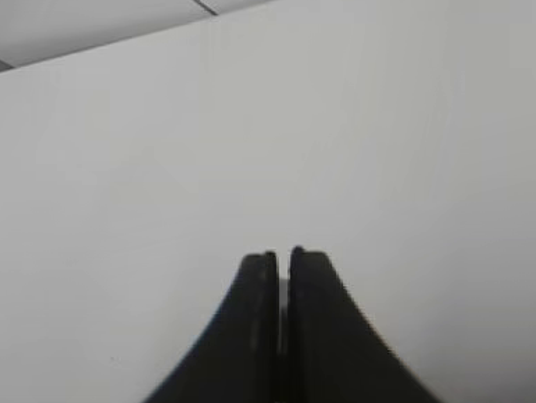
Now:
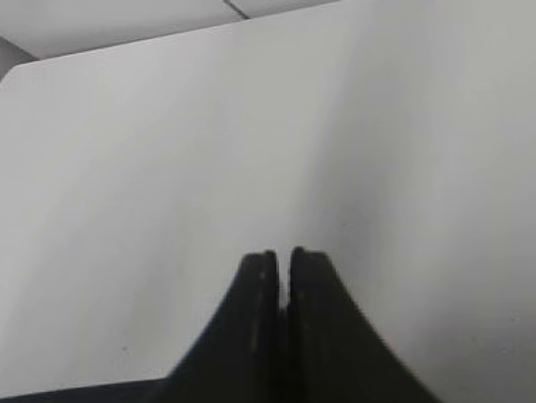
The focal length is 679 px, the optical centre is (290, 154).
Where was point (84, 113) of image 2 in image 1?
[61, 120]
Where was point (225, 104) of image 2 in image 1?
[201, 104]
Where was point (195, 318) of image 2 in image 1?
[181, 325]
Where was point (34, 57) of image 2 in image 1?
[9, 66]
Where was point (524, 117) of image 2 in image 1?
[500, 100]
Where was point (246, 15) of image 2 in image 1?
[215, 12]
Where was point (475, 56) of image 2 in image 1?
[448, 40]
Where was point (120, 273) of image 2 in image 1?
[105, 281]
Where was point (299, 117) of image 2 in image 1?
[275, 112]
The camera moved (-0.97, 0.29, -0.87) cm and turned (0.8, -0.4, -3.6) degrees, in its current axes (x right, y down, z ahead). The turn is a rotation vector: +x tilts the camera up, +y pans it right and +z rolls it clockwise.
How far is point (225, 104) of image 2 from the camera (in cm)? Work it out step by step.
In image 1: (201, 104)
Lens distortion: small
Corrected for the turn = (201, 104) rotated by (-0.8, 0.4, 3.6) degrees = (209, 108)
Shift in x = 209 - 225 = -16 px
Pixels from centre = 209 - 290 = -81 px
Depth = (focal length * move right - pixels from centre * move ahead) / shift = (679 * (-0.97) - (-81) * (-0.87)) / (-16) = (-658.63 - 70.47) / (-16) = -729.1 / (-16) = 45.6 cm
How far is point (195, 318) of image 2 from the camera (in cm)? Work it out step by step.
In image 1: (181, 325)
Lens distortion: small
Corrected for the turn = (181, 325) rotated by (-0.8, 0.4, 3.6) degrees = (175, 328)
Shift in x = 175 - 195 = -20 px
Pixels from centre = 175 - 290 = -115 px
Depth = (focal length * move right - pixels from centre * move ahead) / shift = (679 * (-0.97) - (-115) * (-0.87)) / (-20) = (-658.63 - 100.05) / (-20) = -758.68 / (-20) = 37.9 cm
